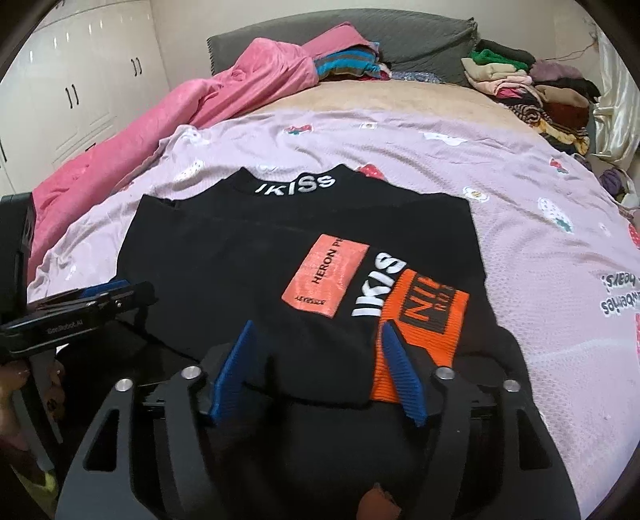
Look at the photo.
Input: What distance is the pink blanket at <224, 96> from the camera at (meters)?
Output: The camera is 0.722 meters from the pink blanket at <224, 96>.
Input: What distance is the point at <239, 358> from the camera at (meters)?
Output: The camera is 0.092 meters from the point at <239, 358>.
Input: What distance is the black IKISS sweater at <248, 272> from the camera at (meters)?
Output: The camera is 0.185 meters from the black IKISS sweater at <248, 272>.
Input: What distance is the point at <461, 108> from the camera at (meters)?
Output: The camera is 0.658 meters from the point at <461, 108>.
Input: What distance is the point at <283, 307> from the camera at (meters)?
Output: The camera is 0.162 meters from the point at <283, 307>.
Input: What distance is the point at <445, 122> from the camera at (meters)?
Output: The camera is 0.412 meters from the point at <445, 122>.
